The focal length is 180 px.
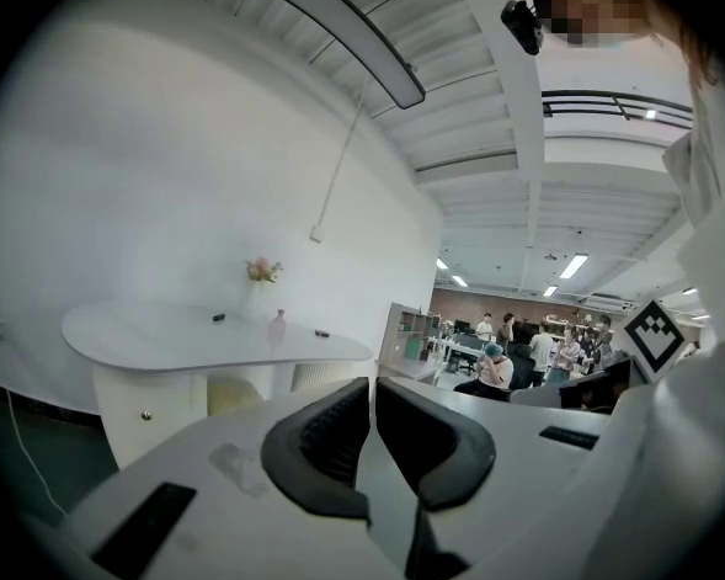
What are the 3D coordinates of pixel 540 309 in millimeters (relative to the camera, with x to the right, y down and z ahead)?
(4132, 469, 3293)

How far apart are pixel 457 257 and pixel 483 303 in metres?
1.477

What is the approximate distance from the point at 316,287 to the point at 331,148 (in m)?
0.983

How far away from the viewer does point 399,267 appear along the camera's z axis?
1.855 metres

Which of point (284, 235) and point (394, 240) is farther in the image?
point (394, 240)

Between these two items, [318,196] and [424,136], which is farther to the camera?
[424,136]

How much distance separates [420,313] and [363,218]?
141.5cm

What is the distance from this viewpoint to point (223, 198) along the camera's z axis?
0.739m

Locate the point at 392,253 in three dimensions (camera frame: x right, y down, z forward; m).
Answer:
(0.281, -0.354, 1.739)

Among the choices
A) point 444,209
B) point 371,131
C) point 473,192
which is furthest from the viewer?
point 444,209

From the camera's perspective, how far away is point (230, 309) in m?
0.843

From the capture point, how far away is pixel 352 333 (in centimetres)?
149.1

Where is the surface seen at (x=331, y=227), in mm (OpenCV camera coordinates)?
(-210, -428, 1221)

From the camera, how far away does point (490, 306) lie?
3952 mm

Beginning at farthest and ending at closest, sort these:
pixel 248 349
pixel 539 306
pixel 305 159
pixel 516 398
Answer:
pixel 539 306 > pixel 305 159 > pixel 248 349 > pixel 516 398

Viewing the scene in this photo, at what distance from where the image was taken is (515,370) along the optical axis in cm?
175.7

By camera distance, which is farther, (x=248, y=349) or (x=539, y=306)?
(x=539, y=306)

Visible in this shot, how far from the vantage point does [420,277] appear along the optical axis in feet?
7.241

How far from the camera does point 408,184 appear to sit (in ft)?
5.907

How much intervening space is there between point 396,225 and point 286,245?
1.125 metres

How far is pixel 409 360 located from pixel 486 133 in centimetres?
234.4

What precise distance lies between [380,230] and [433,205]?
1.241 meters

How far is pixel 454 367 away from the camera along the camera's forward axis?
391.5 centimetres
